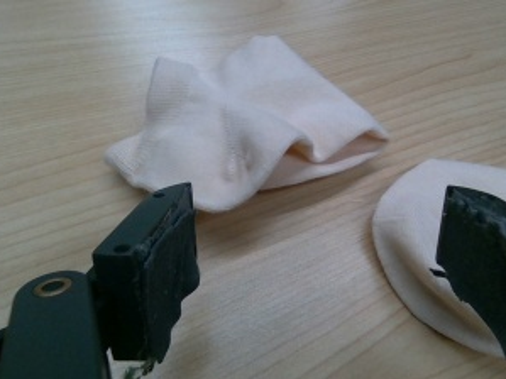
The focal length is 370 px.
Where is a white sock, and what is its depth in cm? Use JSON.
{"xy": [254, 127], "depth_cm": 13.3}
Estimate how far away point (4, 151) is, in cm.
14.9
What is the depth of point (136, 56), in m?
0.196
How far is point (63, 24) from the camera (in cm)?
20.6
